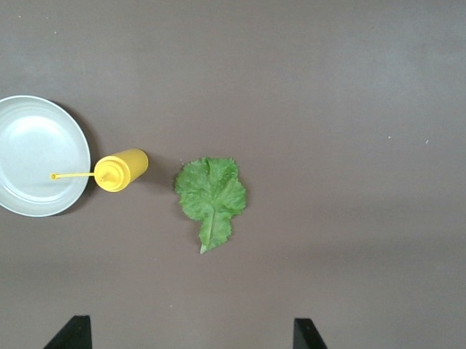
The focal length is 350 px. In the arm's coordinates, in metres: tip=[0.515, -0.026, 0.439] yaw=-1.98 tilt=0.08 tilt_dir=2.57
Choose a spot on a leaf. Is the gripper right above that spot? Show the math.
Leaf: at (211, 192)
Going straight down, the gripper lands at: (212, 188)
Error right in the image ≈ -0.003 m
Error up in the image ≈ -0.007 m
Image right, in the arm's axes = (cos(yaw), sin(yaw)) = (cos(-1.98), sin(-1.98)) = (-0.398, -0.917)
Image up, in the arm's axes = (-sin(yaw), cos(yaw)) = (0.917, -0.398)
Move = error right · image right + error up · image up = -0.003 · (-0.398, -0.917) + (-0.007) · (0.917, -0.398) = (-0.005, 0.006) m
Target = tip + move = (0.515, -0.026) + (-0.005, 0.006) = (0.510, -0.020) m
Length of the move = √((-0.005)² + 0.006²) = 0.008 m
Lined up (within 0.02 m)? 0.008 < 0.02, so yes
